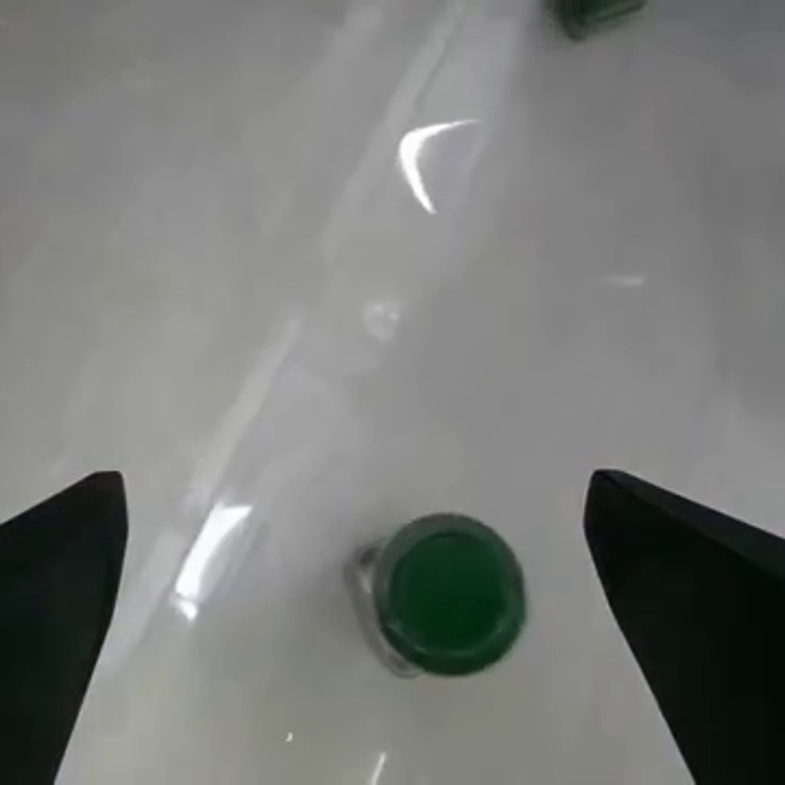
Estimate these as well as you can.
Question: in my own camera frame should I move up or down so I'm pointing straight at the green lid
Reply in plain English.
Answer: The gripper should go down.

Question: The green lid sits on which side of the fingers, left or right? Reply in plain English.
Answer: I'm going with right.

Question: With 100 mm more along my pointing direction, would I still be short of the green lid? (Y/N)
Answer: N

